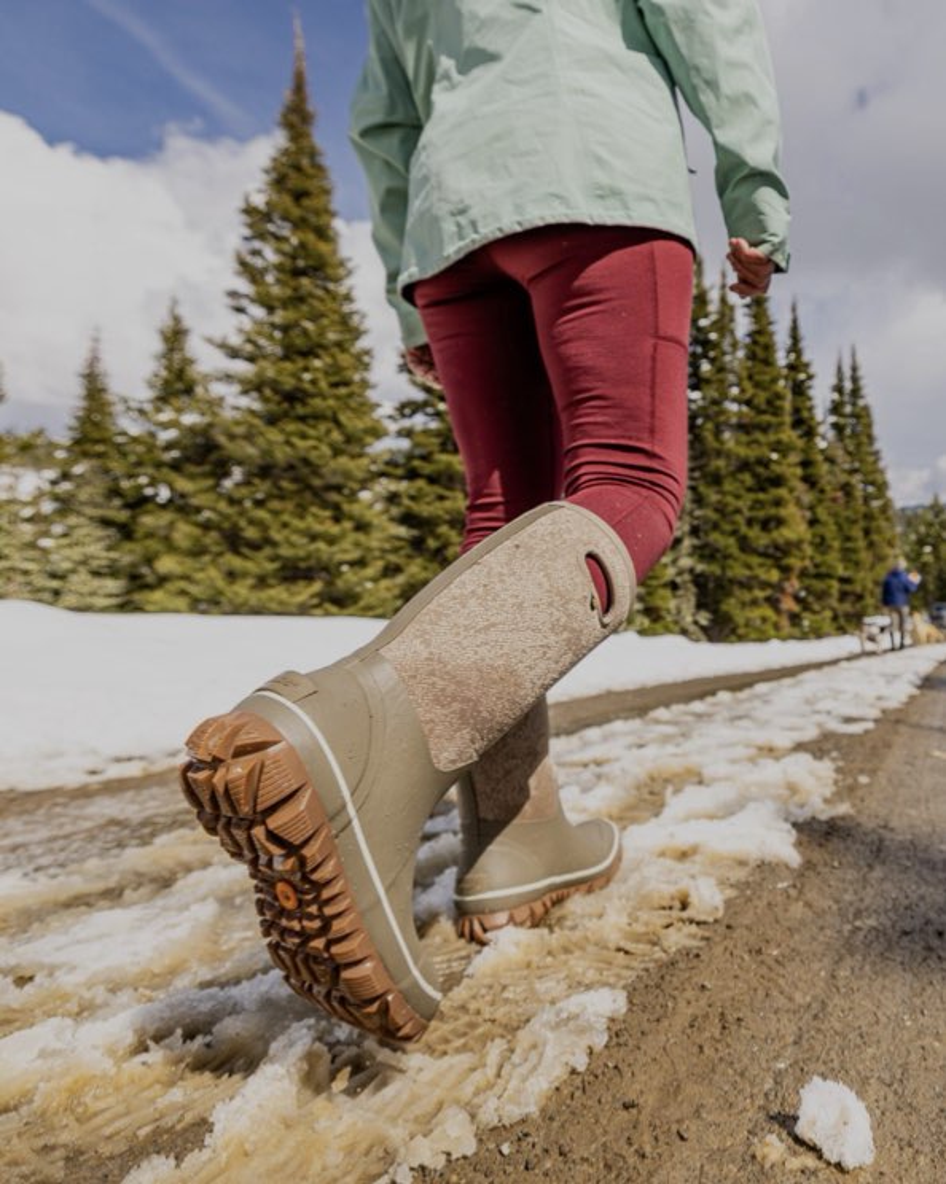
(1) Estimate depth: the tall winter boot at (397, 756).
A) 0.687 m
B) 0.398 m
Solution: A)
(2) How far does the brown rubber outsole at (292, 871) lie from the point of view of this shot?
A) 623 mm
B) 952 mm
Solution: A)
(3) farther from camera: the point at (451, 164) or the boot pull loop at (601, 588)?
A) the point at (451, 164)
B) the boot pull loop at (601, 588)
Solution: A)
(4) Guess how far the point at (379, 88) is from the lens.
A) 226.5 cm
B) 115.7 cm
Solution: B)
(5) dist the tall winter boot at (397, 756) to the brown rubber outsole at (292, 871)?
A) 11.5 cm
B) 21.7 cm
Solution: A)
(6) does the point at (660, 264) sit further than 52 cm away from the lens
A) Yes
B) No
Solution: A)
